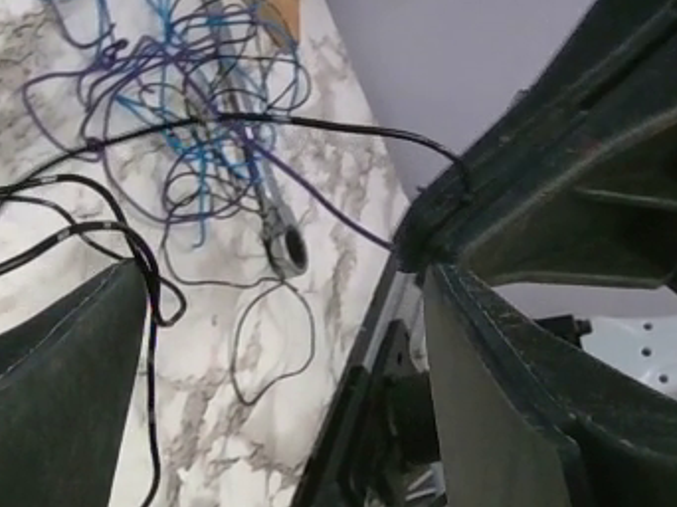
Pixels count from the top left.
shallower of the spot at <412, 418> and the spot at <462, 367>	the spot at <462, 367>
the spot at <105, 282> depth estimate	0.13 metres
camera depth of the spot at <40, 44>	0.33 metres
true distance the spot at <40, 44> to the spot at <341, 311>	0.30 metres
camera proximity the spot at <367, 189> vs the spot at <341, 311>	the spot at <341, 311>
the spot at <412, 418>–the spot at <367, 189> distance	0.22 metres
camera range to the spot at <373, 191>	0.70 metres
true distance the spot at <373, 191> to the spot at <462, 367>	0.59 metres
